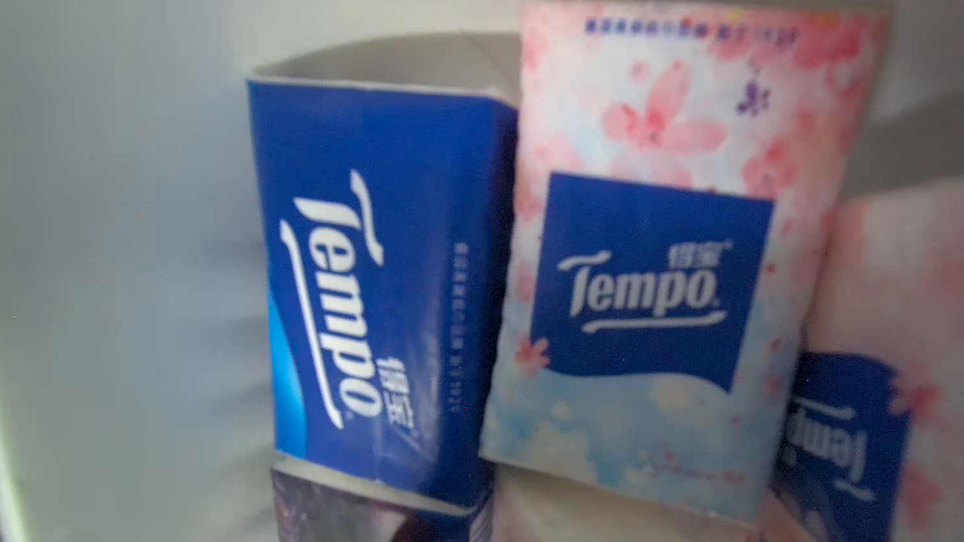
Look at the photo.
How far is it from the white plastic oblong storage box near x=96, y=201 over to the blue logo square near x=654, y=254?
The distance is about 8.6 centimeters.
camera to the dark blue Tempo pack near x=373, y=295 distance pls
7.3 centimeters, roughly.
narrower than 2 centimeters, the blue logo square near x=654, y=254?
no
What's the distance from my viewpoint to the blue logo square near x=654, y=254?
6.5 centimeters, roughly.
